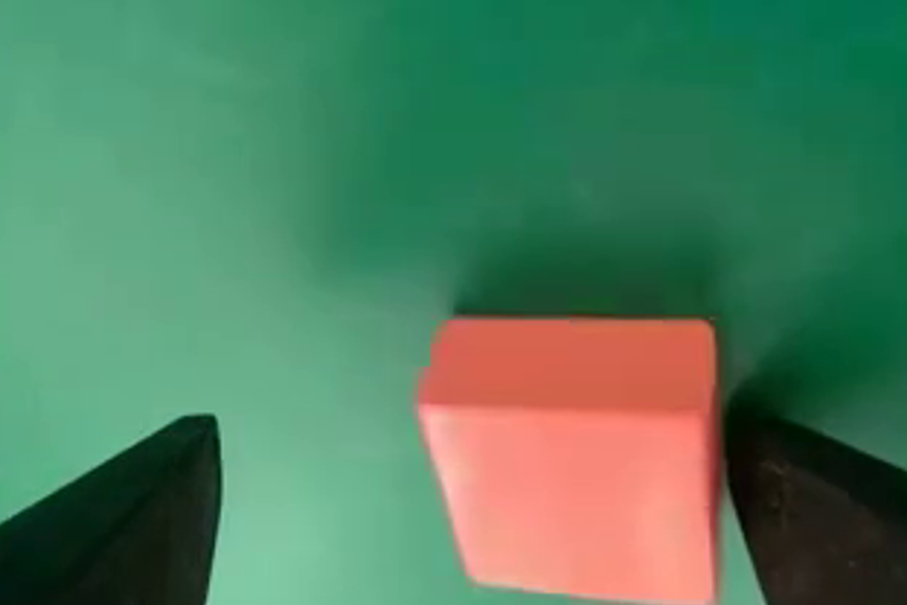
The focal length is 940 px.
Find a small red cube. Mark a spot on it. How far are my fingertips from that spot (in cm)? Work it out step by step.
Where the fingertips would meet: pixel (479, 448), depth ≈ 10.9 cm
Small red cube: pixel (574, 461), depth ≈ 9.9 cm
Forward = object depth − fingertip depth = 9.9 − 10.9 = -1.0 cm
Right of the fingertips ≈ 0.9 cm
Down from the fingertips ≈ 0.0 cm
Total distance = √(forward² + right² + down²) = √((-1.0)² + 0.9² + 0.0²) = 1.3 cm
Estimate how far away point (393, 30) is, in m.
0.094
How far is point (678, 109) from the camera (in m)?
0.090
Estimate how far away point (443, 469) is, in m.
0.106
